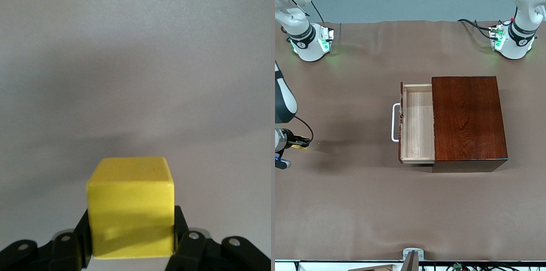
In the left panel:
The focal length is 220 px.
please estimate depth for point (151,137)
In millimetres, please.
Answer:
252
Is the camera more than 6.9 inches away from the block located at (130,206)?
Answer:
no
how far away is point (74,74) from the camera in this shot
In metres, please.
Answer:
0.220
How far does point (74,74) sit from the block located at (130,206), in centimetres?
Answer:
14.8
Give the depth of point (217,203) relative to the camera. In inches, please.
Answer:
11.8
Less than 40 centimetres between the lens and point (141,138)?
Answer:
yes
